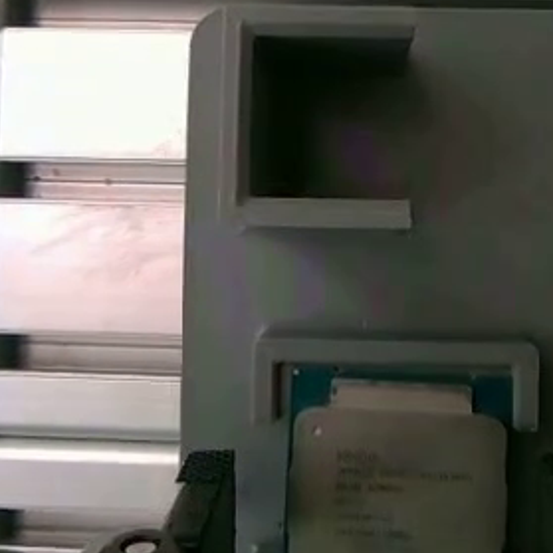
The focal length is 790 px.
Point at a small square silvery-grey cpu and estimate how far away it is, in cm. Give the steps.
Pixel: (395, 494)
Endpoints: (290, 501), (503, 515)
Span in pixels = √((503 − 290)² + (515 − 501)²) = 213 px
Real span ≈ 4.2 cm
Distance = focal length × real span ÷ span in pixels = 790 × 4.2 ÷ 213 = 15.6 cm
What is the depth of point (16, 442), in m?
0.181
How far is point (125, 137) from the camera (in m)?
0.182
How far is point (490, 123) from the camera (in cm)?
17.3
